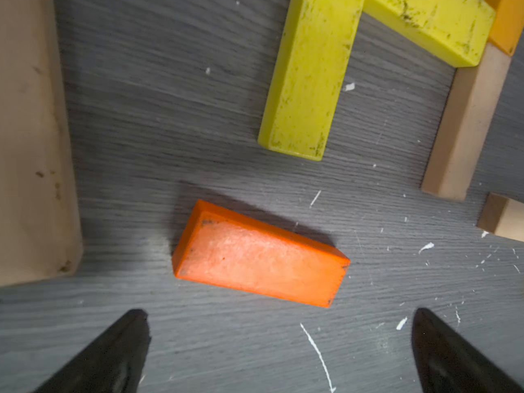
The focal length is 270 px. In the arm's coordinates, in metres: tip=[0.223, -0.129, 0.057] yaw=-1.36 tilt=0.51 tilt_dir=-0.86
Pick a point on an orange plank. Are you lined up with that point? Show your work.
Orange plank: at (258, 254)
Where the gripper would land: (242, 278)
Error right in the picture: about 0.008 m
Error up in the picture: about 0.010 m
Picture right, in the arm's axes = (cos(yaw), sin(yaw)) = (cos(-1.36), sin(-1.36)) = (0.209, -0.978)
Picture up, in the arm's axes = (-sin(yaw), cos(yaw)) = (0.978, 0.209)
Move = error right * picture right + error up * picture up = 0.008 * (0.209, -0.978) + 0.010 * (0.978, 0.209) = (0.011, -0.006) m
Goal = tip + move = (0.223, -0.129) + (0.011, -0.006) = (0.234, -0.135) m
Distance to move = sqrt(0.011^2 + (-0.006)^2) = 0.013 m
Lined up (within 0.02 m)? 0.013 < 0.02, so yes
